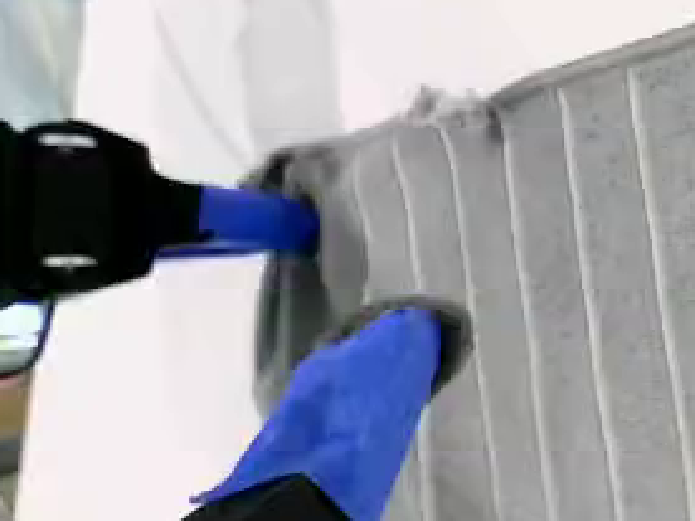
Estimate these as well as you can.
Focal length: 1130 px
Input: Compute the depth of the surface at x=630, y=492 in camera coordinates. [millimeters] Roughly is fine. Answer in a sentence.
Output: Along the camera's viewing axis, the surface at x=630, y=492 is 283 mm out.
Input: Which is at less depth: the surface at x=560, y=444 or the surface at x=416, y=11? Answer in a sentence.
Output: Of the surface at x=560, y=444 and the surface at x=416, y=11, the camera is closer to the surface at x=560, y=444.
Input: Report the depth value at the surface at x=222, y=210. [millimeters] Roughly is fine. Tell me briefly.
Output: The scene depth at the surface at x=222, y=210 is 385 mm.
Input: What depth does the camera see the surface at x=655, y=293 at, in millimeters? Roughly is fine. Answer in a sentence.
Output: By my estimate, the surface at x=655, y=293 is 277 mm from the camera.
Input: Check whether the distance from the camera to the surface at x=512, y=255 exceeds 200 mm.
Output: yep
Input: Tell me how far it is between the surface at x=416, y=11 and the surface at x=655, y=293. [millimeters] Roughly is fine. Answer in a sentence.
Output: The distance from the surface at x=416, y=11 to the surface at x=655, y=293 is 141 mm.
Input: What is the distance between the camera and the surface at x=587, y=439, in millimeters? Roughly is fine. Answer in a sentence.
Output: The distance between the lens and the surface at x=587, y=439 is 296 mm.
